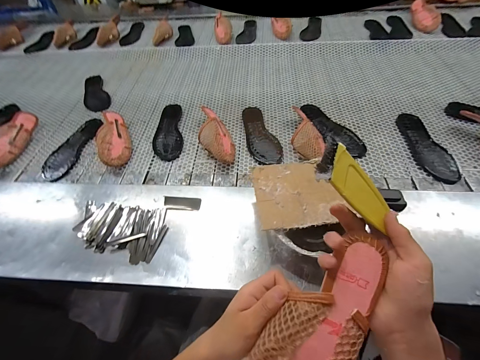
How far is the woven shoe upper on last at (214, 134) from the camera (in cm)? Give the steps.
Opposite edges: (201, 108), (235, 155)
Physical span ≈ 17.5 cm
Span in the image = √((235 - 201)² + (155 - 108)²) = 58 px
Focal length ≈ 230 px
Distance from the camera = focal length × physical span / span in the image = 230 × 17.5 / 58 = 69.4 cm
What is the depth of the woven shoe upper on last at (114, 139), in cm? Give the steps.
Opposite edges: (108, 111), (117, 167)
Physical span ≈ 18.0 cm
Span in the image = √((117 - 108)² + (167 - 111)²) = 57 px
Distance from the camera = focal length × physical span / span in the image = 230 × 18.0 / 57 = 72.6 cm
